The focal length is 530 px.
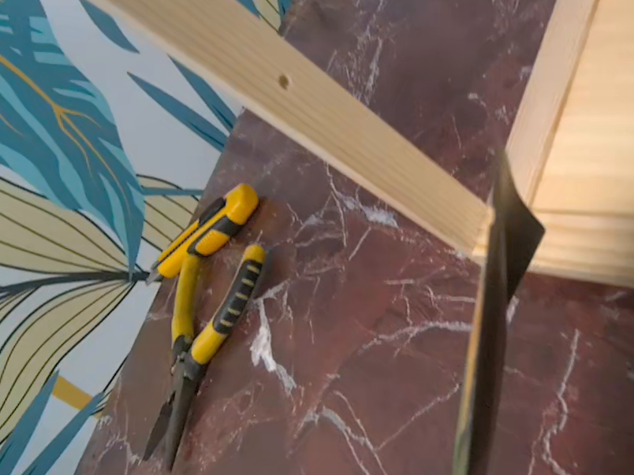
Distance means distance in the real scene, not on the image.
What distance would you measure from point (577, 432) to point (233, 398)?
0.799 feet

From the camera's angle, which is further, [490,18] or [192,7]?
[490,18]

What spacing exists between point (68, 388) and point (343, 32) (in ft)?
1.354

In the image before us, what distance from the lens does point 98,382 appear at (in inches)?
23.52

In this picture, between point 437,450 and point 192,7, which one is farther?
point 437,450

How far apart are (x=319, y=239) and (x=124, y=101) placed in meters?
0.330

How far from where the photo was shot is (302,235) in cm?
37.2

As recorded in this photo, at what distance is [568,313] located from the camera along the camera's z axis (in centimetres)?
18.1

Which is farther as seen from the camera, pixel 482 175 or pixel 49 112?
pixel 49 112

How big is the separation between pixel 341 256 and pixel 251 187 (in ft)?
0.559

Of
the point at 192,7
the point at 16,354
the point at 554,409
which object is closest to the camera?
the point at 192,7

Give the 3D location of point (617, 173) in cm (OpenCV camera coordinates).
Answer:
(10.1, -2.1, 16.4)

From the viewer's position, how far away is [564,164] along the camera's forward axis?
18.3 cm

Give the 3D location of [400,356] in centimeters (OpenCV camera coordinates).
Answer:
(4.0, 5.3, 24.8)

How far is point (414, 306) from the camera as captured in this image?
0.253 meters

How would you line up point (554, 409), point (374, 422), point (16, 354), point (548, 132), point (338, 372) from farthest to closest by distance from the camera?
point (16, 354) → point (338, 372) → point (374, 422) → point (548, 132) → point (554, 409)

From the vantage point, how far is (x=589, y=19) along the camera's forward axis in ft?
0.659

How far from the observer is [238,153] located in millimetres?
530

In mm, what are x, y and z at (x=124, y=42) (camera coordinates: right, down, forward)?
(-177, -175, 592)

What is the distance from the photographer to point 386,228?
0.977 feet

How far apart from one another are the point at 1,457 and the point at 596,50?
0.595m

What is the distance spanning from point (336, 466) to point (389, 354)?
0.182 feet

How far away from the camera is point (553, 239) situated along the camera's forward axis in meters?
0.172
